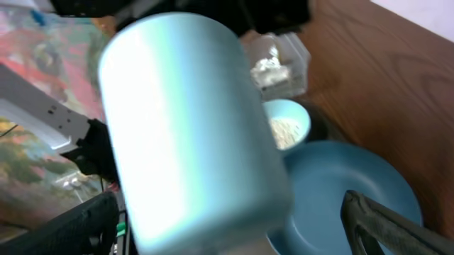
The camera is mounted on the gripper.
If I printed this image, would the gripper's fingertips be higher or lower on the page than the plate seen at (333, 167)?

lower

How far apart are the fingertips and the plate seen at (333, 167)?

33.5 cm

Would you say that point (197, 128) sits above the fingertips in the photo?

yes

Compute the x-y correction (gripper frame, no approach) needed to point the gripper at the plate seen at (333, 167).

right by 17.7 cm / down by 14.7 cm

